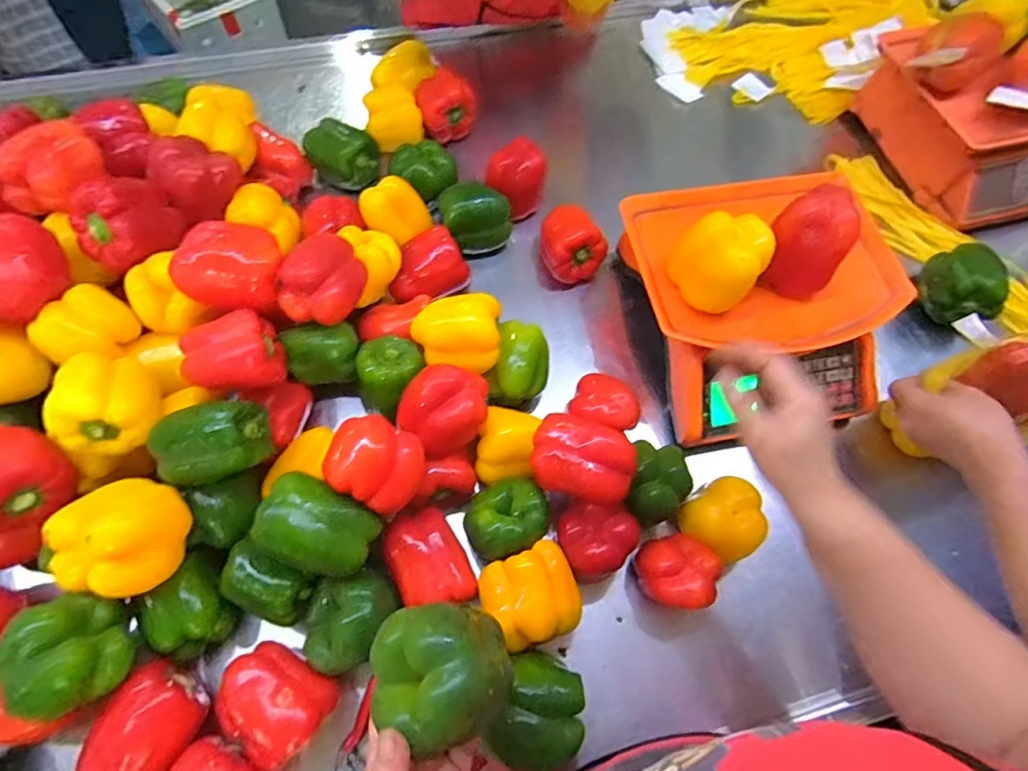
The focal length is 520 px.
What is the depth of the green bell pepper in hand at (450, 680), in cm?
35.0
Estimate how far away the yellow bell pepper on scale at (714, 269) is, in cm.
52.2
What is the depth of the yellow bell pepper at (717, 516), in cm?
52.3
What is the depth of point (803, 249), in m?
0.500
